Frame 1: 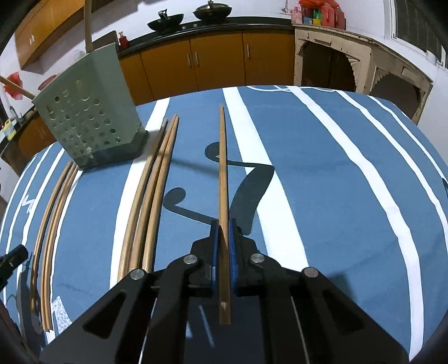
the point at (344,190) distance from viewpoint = 140 mm
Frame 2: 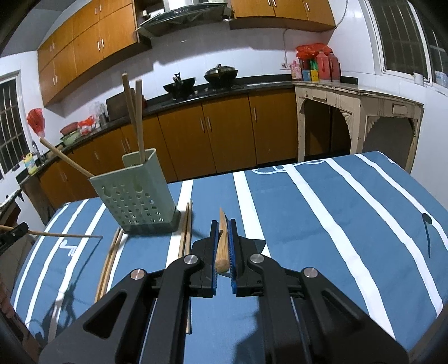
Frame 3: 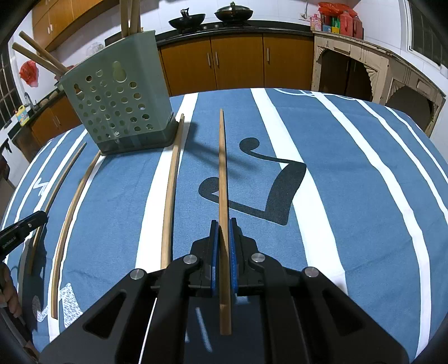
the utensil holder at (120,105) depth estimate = 161 mm
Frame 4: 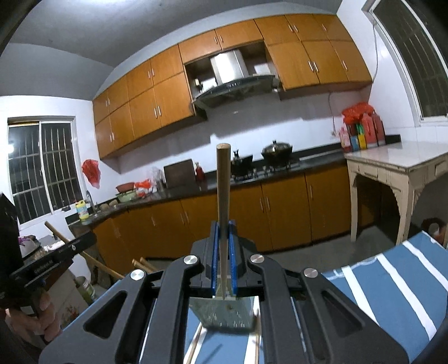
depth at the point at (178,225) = 1674 mm
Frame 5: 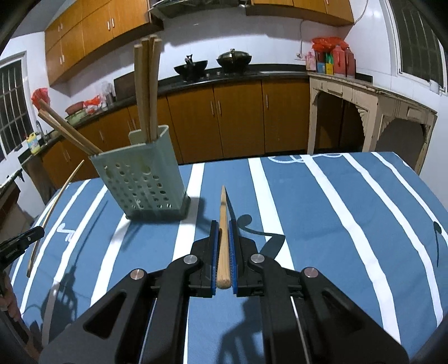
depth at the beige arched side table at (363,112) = 575 mm
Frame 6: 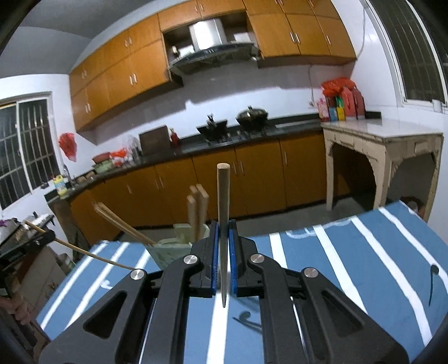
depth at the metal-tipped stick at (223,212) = 107 mm
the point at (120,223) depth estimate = 258 mm
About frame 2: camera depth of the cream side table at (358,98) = 525 mm
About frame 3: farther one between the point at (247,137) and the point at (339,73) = the point at (339,73)
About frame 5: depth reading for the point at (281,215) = 262 mm
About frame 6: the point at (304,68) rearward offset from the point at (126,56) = 218 mm
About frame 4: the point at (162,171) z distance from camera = 2237 mm
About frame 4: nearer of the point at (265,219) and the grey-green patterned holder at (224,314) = the grey-green patterned holder at (224,314)
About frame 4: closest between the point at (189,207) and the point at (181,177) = the point at (189,207)
